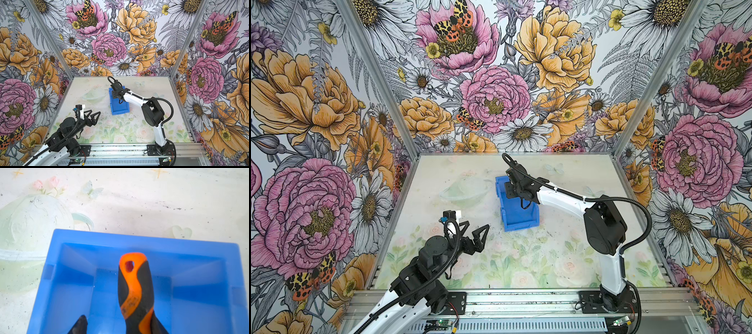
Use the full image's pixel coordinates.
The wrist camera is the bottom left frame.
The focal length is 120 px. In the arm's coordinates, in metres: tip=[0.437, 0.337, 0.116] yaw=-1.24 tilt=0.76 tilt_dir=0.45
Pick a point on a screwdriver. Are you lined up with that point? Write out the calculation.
Screwdriver: pixel (134, 293)
Spot straight below the gripper: (123, 304)
Error right in the image ≈ 0.014 m
Error up in the image ≈ 0.019 m
Image right, in the arm's axes = (cos(yaw), sin(yaw)) = (cos(-1.24), sin(-1.24)) = (0.325, -0.946)
Image up, in the arm's axes = (-sin(yaw), cos(yaw)) = (0.946, 0.325)
Move = error right · image right + error up · image up = 0.014 · (0.325, -0.946) + 0.019 · (0.946, 0.325) = (0.023, -0.007) m
Target = tip + move = (0.437, 0.337) + (0.023, -0.007) = (0.460, 0.330) m
Length of the move = √(0.023² + (-0.007)²) = 0.024 m
Lined up (within 0.02 m)? 0.024 ≥ 0.02, so no
